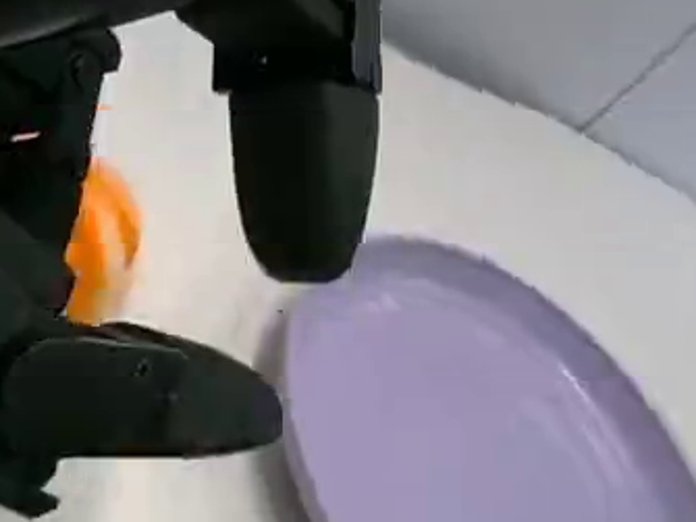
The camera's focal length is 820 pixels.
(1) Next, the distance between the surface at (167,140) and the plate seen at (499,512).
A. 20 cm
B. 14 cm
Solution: A
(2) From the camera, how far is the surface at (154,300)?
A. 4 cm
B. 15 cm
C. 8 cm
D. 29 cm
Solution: D
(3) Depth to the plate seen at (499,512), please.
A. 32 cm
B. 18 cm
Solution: A
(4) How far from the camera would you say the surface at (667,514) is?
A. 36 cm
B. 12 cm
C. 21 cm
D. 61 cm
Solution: A
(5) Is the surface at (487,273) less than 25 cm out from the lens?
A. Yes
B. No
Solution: B
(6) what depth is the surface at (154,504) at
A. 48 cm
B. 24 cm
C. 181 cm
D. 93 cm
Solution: B
